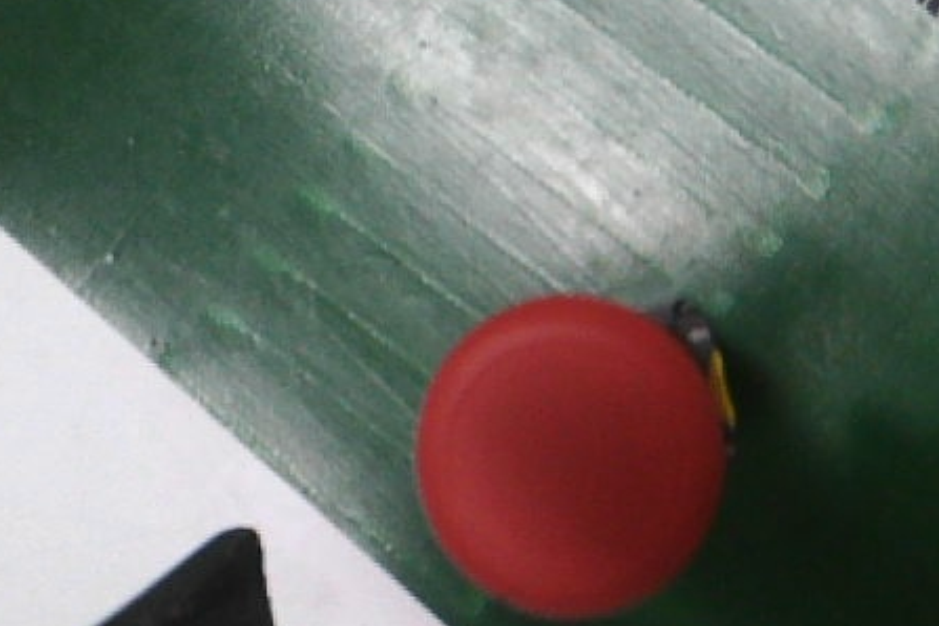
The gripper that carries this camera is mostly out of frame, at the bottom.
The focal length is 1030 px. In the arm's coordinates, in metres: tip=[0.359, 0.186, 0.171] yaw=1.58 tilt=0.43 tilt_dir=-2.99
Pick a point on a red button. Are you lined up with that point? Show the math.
Red button: at (570, 433)
Spot straight below the gripper: (624, 589)
Gap right in the picture ≈ -0.006 m
Gap up in the picture ≈ 0.018 m
Picture right, in the arm's axes = (cos(yaw), sin(yaw)) = (cos(1.58), sin(1.58)) = (-0.009, 1.000)
Picture up, in the arm's axes = (-sin(yaw), cos(yaw)) = (-1.000, -0.009)
Move = gap right × picture right + gap up × picture up = -0.006 × (-0.009, 1.000) + 0.018 × (-1.000, -0.009) = (-0.018, -0.006) m
New position = tip + move = (0.359, 0.186) + (-0.018, -0.006) = (0.341, 0.180) m
Length of the move = √((-0.018)² + (-0.006)²) = 0.019 m
Lined up (within 0.02 m)? 0.019 < 0.02, so yes
